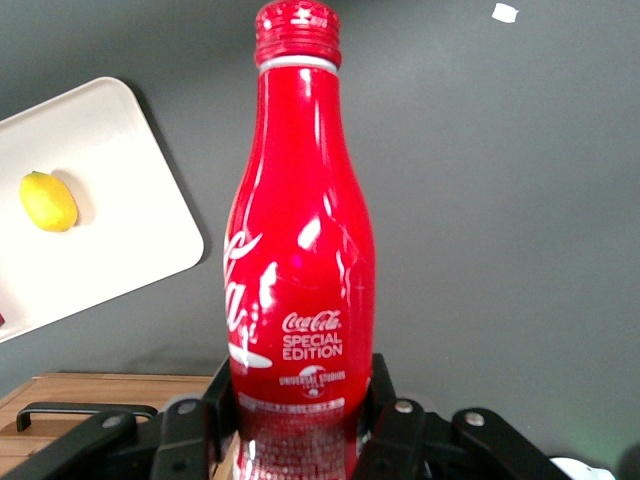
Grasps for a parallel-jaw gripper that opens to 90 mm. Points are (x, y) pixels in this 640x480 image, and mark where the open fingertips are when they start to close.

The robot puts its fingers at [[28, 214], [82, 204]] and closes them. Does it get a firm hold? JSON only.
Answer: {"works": true}

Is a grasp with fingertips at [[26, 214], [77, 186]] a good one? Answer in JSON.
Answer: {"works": true}

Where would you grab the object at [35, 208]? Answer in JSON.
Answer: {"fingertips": [[35, 169], [67, 233]]}

